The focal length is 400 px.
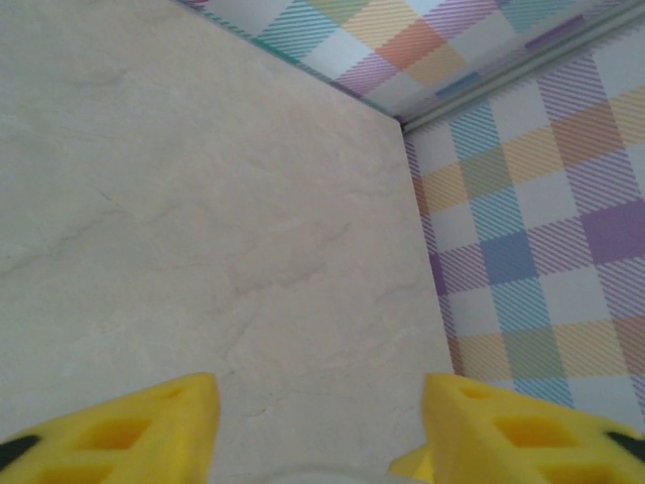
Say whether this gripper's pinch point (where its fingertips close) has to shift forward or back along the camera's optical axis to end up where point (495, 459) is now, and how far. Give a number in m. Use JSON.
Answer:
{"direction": "back", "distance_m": 0.036}

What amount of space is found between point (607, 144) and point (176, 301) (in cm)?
70.8

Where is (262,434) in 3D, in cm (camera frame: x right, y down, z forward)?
(-5.4, 19.1, 39.4)

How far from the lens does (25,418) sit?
10.39 inches

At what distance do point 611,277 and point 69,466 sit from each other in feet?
2.542

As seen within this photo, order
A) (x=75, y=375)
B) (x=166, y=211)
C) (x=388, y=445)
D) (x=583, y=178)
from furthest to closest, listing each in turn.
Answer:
(x=583, y=178), (x=388, y=445), (x=166, y=211), (x=75, y=375)

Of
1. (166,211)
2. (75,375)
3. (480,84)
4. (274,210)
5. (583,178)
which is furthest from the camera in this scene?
(480,84)

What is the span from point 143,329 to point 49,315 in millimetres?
71

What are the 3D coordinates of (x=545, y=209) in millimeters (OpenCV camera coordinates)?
(412, -61, 706)

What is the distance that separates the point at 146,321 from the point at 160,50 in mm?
291

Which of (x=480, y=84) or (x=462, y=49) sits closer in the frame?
(x=462, y=49)

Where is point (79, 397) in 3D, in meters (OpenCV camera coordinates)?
(-0.175, 0.114, 0.289)

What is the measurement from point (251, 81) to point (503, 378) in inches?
26.54

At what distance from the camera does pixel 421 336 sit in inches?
26.38

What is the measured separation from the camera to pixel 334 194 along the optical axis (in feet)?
1.941

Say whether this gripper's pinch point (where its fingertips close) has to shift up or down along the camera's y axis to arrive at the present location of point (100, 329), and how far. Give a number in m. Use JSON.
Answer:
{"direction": "down", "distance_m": 0.033}

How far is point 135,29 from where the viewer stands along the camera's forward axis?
0.410m

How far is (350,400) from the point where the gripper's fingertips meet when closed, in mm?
442

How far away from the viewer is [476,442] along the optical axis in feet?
0.207

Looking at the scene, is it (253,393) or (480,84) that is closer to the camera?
(253,393)

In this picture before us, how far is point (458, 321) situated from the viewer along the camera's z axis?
2.624 ft

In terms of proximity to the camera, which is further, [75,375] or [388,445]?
[388,445]

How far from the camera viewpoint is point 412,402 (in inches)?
23.42

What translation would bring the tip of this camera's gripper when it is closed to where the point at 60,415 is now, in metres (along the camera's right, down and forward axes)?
(-0.183, 0.087, 0.186)

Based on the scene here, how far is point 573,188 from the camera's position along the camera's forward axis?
0.678m

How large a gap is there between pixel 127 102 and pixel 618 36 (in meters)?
0.758

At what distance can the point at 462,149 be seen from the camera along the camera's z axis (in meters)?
0.815
